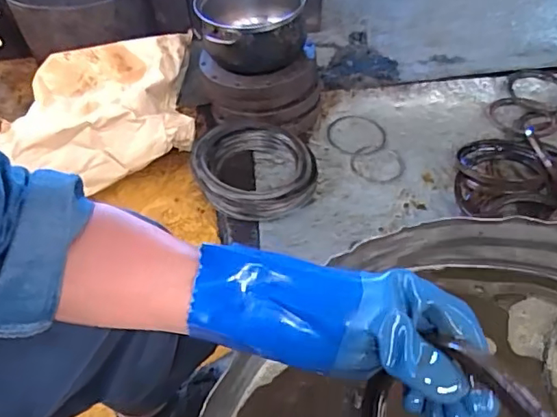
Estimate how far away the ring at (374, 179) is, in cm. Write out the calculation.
Endpoints: (349, 165), (405, 165)
Actual span ≈ 11.6 cm
Apparent span = 405 − 349 = 56 px
Focal length ≈ 530 px
Depth = focal length × actual span ÷ apparent span = 530 × 11.6 ÷ 56 = 109.8 cm
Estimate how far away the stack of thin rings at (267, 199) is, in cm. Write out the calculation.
Endpoints: (191, 171), (317, 171)
Actual span ≈ 23.1 cm
Apparent span = 317 − 191 = 126 px
Depth = focal length × actual span ÷ apparent span = 530 × 23.1 ÷ 126 = 97.2 cm
